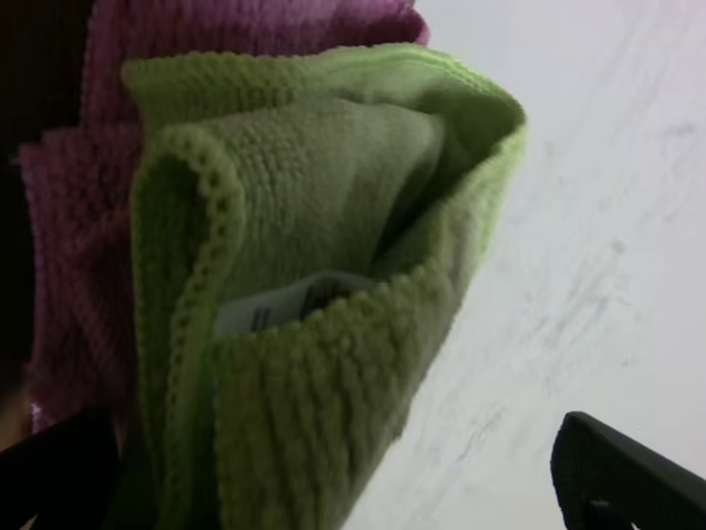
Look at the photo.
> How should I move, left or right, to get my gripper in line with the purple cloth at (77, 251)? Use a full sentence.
Measured against the claw, the purple cloth at (77, 251) lies left.
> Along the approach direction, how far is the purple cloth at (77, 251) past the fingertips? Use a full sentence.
Only counting the approach direction, the purple cloth at (77, 251) is forward of the fingertip plane by 0.015 m.
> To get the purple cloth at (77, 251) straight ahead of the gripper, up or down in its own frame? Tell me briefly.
Shift up.
